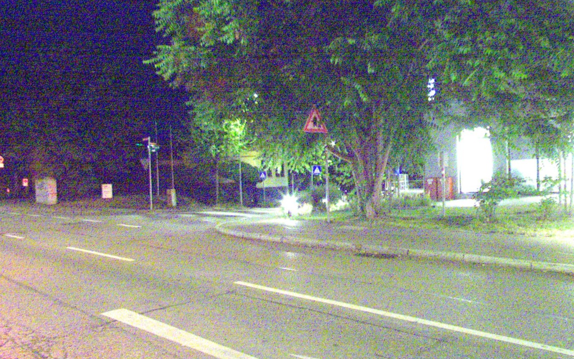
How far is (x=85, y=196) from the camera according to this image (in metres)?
31.9

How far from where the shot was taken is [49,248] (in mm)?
10743

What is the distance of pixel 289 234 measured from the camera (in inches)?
434

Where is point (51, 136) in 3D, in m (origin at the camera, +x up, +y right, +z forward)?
(2.57, -14.50, 29.70)

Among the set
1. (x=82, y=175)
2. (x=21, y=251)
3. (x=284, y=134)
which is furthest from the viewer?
(x=82, y=175)

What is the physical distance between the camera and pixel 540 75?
37.3 feet

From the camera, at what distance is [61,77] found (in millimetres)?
30902

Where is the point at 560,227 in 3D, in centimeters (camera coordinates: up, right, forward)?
(-106, 626, 969)

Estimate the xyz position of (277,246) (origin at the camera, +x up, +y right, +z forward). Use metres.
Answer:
(-1.46, -0.20, 10.26)

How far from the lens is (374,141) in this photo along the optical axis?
12.9 metres

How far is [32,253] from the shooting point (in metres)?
10.0

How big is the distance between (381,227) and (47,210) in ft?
73.6

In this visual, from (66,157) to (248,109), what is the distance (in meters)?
20.8

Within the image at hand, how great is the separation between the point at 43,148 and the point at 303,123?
22.9 m

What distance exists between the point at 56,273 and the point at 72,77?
86.3 ft

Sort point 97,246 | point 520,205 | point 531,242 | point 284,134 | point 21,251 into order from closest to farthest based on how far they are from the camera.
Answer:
point 531,242 → point 21,251 → point 97,246 → point 284,134 → point 520,205

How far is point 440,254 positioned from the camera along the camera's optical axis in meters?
7.69

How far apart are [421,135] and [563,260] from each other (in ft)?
17.5

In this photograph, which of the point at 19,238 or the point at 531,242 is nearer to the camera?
the point at 531,242

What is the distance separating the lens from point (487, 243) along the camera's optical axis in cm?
824

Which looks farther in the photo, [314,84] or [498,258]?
[314,84]

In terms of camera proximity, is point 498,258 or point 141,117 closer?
point 498,258

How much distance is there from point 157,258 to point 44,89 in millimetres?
26671
